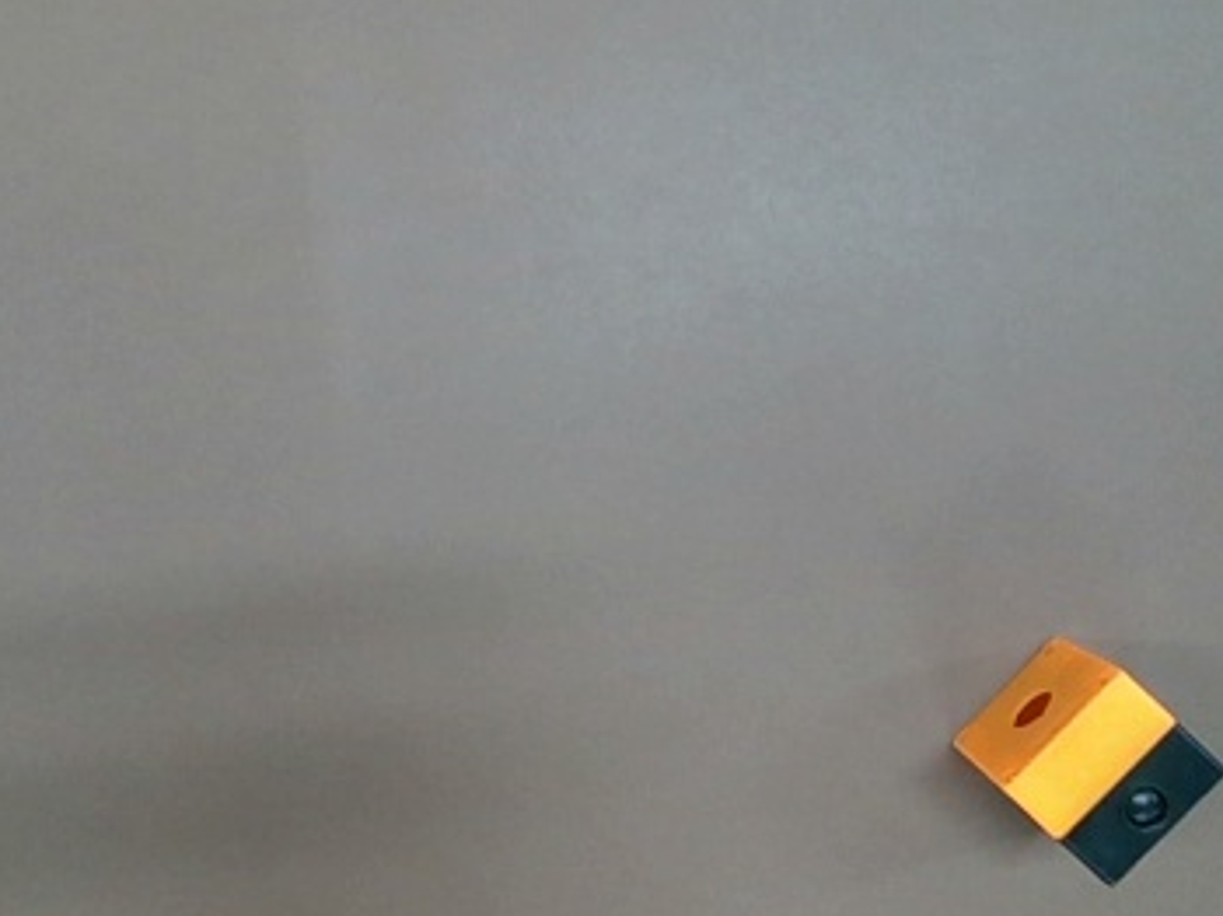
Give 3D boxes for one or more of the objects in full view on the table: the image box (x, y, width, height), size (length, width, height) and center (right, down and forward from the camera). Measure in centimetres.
- orange and black block: [954, 636, 269, 249]; [7.5, 7.1, 7.7]; [20.5, 12.9, 61.6] cm

